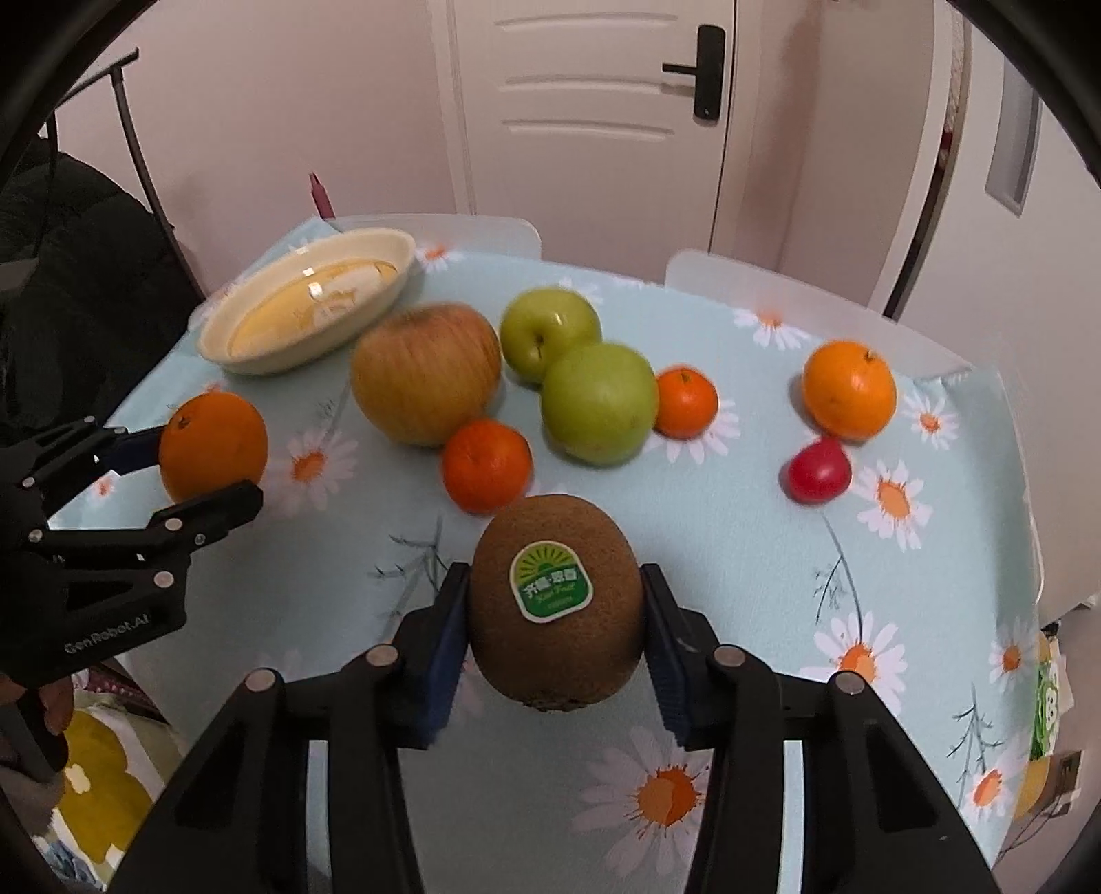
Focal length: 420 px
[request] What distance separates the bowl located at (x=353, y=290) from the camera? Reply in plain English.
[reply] The z-distance from the camera to the bowl located at (x=353, y=290) is 30.8 centimetres.
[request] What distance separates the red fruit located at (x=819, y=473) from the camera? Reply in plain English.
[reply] The z-distance from the camera to the red fruit located at (x=819, y=473) is 16.7 centimetres.
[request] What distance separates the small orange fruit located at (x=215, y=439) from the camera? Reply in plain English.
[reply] The z-distance from the camera to the small orange fruit located at (x=215, y=439) is 12.8 centimetres.
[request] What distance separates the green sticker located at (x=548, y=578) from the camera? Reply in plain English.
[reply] The z-distance from the camera to the green sticker located at (x=548, y=578) is 9.7 centimetres.
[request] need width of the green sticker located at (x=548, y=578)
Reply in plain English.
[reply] A grasp on the green sticker located at (x=548, y=578) requires a jaw opening of about 1.7 centimetres.
